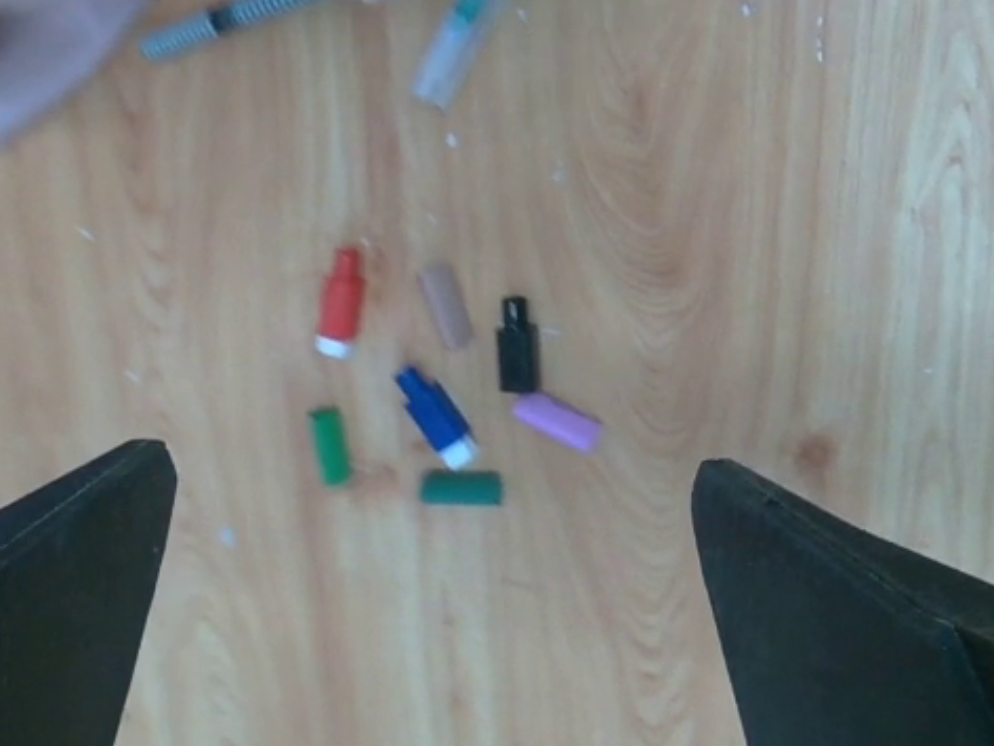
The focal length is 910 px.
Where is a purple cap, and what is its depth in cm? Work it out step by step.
Location: (568, 425)
Edge pixels: (518, 400), (597, 439)
Size in the image = √((597 − 518)² + (439 − 400)²) = 88 px
Physical size ≈ 3.1 cm
Distance from the camera = focal length × physical size ÷ size in the image = 910 × 3.1 ÷ 88 = 32.1 cm
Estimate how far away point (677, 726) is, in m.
0.342
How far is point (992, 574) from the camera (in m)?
0.285
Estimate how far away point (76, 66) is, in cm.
36.2
